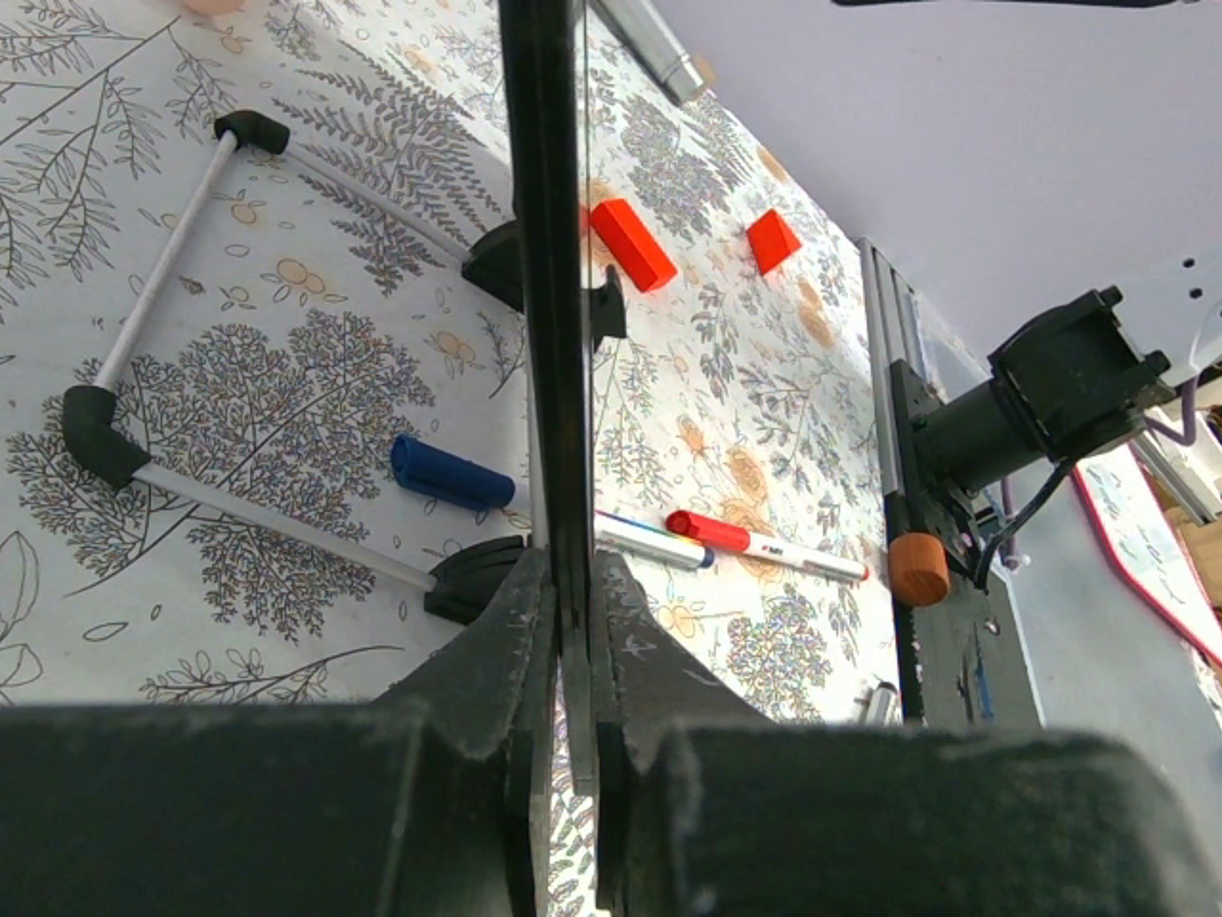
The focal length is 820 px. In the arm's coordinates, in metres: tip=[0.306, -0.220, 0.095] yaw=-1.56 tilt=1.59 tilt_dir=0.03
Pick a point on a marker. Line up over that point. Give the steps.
Marker: at (716, 533)
Where the gripper would land: (348, 730)
Offset right in the picture: about 0.138 m
Offset up in the picture: about 0.121 m
Picture right, in the arm's axes = (cos(yaw), sin(yaw)) = (cos(-1.56), sin(-1.56)) = (0.011, -1.000)
Picture up, in the arm's axes = (-sin(yaw), cos(yaw)) = (1.000, 0.011)
Move = offset right * picture right + offset up * picture up = 0.138 * (0.011, -1.000) + 0.121 * (1.000, 0.011) = (0.123, -0.137) m
Goal = tip + move = (0.306, -0.220) + (0.123, -0.137) = (0.429, -0.357) m
Distance to move = sqrt(0.123^2 + (-0.137)^2) = 0.184 m
Lined up before moving (within 0.02 m)? 0.184 >= 0.02, so no
